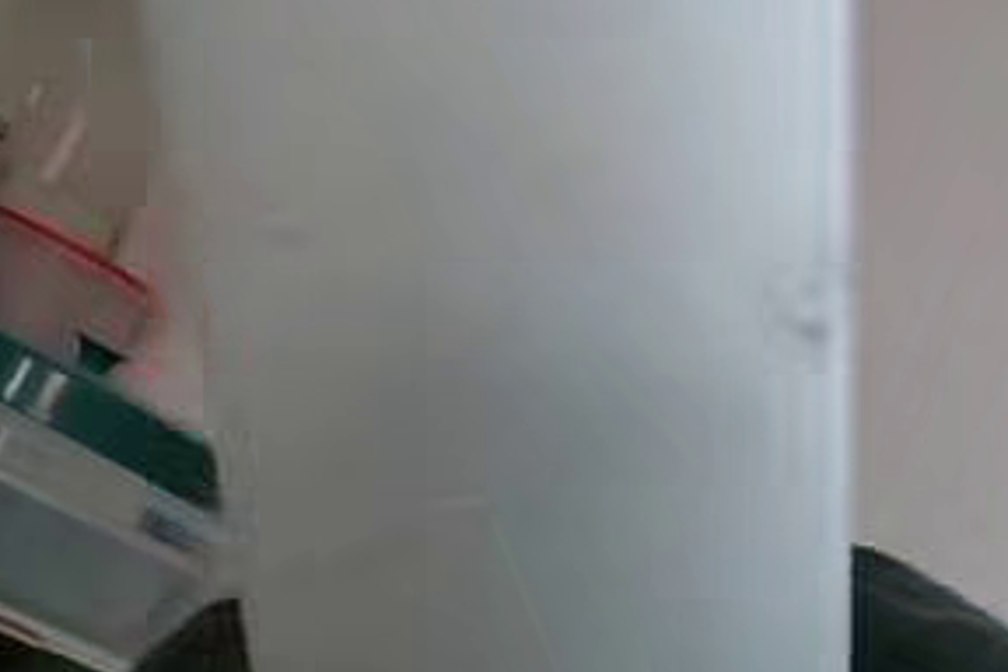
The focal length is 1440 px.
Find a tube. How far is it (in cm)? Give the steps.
Position in the image: (495, 467)
Opposite edges: (218, 430), (848, 430)
Apparent size = 848 - 218 = 630 px
True size: about 2.9 cm
Depth = focal length * true size / apparent size = 1440 * 2.9 / 630 = 6.6 cm
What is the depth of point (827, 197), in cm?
6.3
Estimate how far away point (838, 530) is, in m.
0.07
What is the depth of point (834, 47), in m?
0.06
